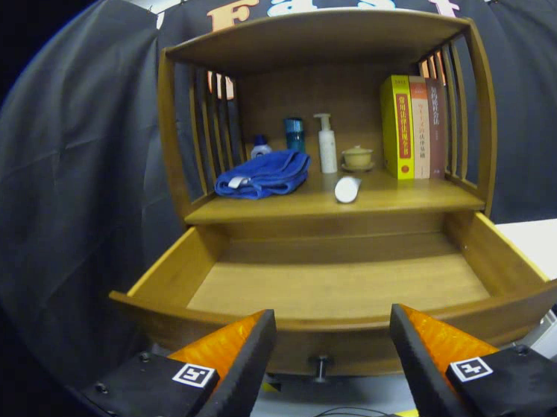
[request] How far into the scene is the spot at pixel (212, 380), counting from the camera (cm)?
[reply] About 6.6 cm.
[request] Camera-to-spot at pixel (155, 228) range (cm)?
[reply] About 96.8 cm.
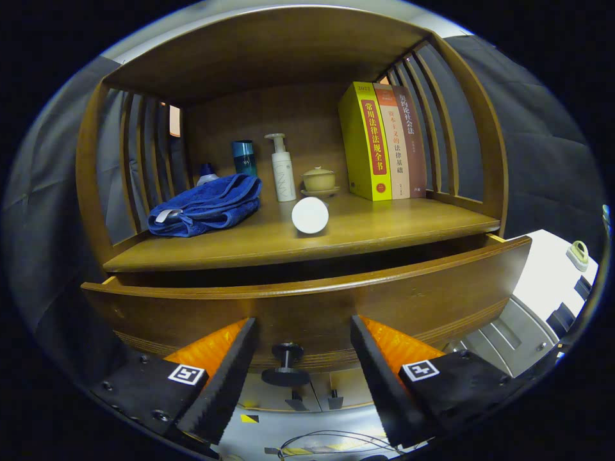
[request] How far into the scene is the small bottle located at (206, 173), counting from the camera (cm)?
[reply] About 43.7 cm.
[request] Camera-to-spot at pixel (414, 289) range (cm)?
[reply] About 12.8 cm.
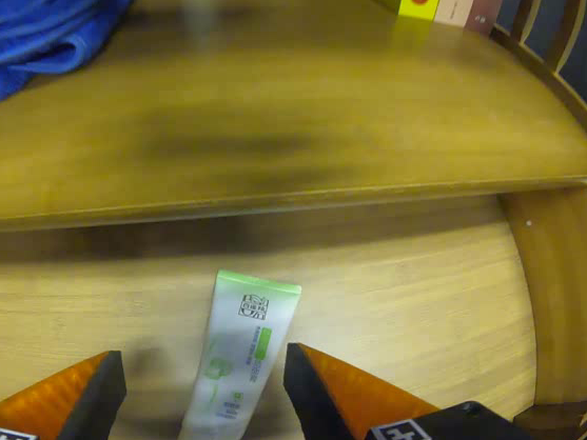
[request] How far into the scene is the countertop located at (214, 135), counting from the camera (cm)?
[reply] About 10.9 cm.
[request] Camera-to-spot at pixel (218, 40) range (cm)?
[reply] About 13.8 cm.
